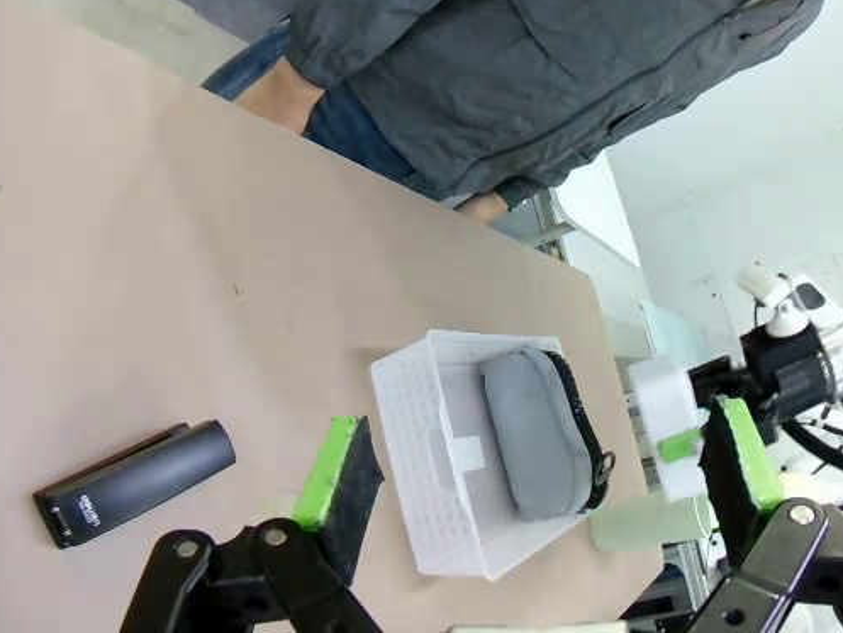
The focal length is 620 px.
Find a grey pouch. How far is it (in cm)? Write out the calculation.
Position in the image: (528, 411)
Endpoints: (498, 445), (590, 421)
Span in pixels = √((590 - 498)² + (445 - 421)²) = 95 px
True span ≈ 10.5 cm
Depth = focal length × true span / span in pixels = 620 × 10.5 / 95 = 68.5 cm
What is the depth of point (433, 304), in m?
0.664
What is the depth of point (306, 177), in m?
0.551
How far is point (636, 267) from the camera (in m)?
1.749
